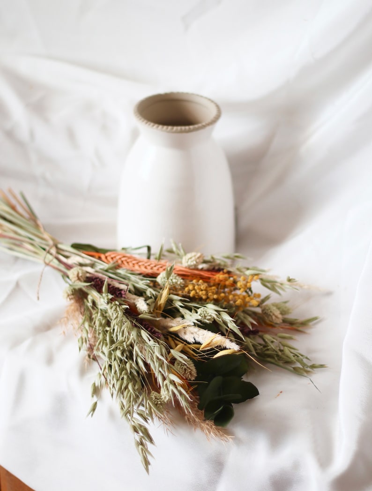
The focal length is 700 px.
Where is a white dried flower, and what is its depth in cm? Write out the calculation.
Pixel: (205, 338)
Edges: (177, 330), (239, 347)
Span in pixels = sqrt((239 - 177)**2 + (347 - 330)**2) = 64 px
Physical span ~ 6.0 cm
Depth = focal length * physical span / span in pixels = 700 * 6.0 / 64 = 65.6 cm
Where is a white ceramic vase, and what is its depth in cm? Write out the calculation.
Pixel: (176, 179)
Edges: (174, 92), (186, 251)
Span in pixels = sqrt((186 - 174)**2 + (251 - 92)**2) = 159 px
Physical span ~ 18.9 cm
Depth = focal length * physical span / span in pixels = 700 * 18.9 / 159 = 83.2 cm
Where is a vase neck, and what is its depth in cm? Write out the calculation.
Pixel: (175, 136)
Edges: (142, 135), (210, 136)
Span in pixels = sqrt((210 - 142)**2 + (136 - 135)**2) = 68 px
Physical span ~ 7.6 cm
Depth = focal length * physical span / span in pixels = 700 * 7.6 / 68 = 78.2 cm
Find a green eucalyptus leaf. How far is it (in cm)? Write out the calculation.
Pixel: (224, 366)
Edges: (197, 369), (247, 362)
Span in pixels = sqrt((247 - 197)**2 + (369 - 362)**2) = 50 px
Physical span ~ 4.8 cm
Depth = focal length * physical span / span in pixels = 700 * 4.8 / 50 = 67.2 cm
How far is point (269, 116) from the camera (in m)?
0.905
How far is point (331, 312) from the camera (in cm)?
77.8
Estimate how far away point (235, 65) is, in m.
0.890
